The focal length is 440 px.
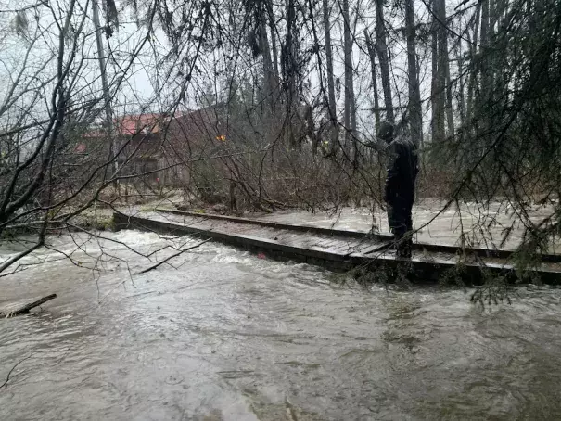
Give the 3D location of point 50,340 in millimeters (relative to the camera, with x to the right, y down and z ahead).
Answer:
(-3204, 1815, 6129)

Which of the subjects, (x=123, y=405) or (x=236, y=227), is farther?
(x=236, y=227)

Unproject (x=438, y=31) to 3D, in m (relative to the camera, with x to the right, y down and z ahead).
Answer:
(1.18, -1.34, 3.29)

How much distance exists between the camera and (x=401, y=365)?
187 inches

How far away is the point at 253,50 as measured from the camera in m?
3.15

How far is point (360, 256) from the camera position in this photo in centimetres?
762

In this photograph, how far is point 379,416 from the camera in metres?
3.92

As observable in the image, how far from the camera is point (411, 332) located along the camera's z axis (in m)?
5.52

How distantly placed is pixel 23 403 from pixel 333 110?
14.0 ft

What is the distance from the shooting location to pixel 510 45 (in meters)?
3.40

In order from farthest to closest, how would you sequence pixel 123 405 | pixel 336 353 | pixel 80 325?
pixel 80 325, pixel 336 353, pixel 123 405

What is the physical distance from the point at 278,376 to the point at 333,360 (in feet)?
2.22

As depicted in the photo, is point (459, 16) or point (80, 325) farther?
point (80, 325)

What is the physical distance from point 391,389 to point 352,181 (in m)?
2.29

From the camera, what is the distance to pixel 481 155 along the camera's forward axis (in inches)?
145

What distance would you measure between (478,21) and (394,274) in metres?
4.54

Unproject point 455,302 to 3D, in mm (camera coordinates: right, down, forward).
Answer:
(2461, 1295, 6176)

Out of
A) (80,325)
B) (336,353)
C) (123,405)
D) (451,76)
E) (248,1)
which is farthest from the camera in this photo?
(80,325)

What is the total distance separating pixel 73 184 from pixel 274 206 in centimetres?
1049

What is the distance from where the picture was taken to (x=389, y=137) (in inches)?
136

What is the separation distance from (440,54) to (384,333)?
350 cm

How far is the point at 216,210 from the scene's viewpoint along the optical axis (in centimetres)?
1652

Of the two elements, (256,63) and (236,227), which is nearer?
(256,63)
